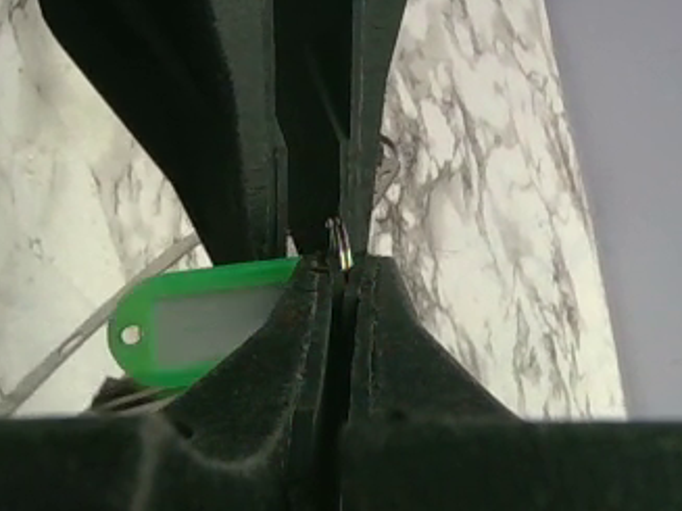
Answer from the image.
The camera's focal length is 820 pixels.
- How far would I have to move to get from the spot at pixel (69, 449) to the spot at pixel (439, 357) in a straight line? I need it in m.
- 0.064 metres
- How far would I have to move to get from the spot at pixel (159, 255) to the spot at pixel (86, 347) in a straight line? I need it in m.
- 0.065 metres
- How far would I have to move to get from the spot at pixel (553, 388) to the spot at pixel (26, 347) in a straight line? I need it in m.
- 0.461 metres
- Along the viewing direction, how far away is the spot at pixel (86, 347)? I need it in m.
- 0.396 metres
- Distance of the spot at pixel (553, 388) from camera < 0.9 metres?
- Yep
- Checking: how far is the spot at pixel (69, 449) from my camera right now? I need it in m.
- 0.034 metres
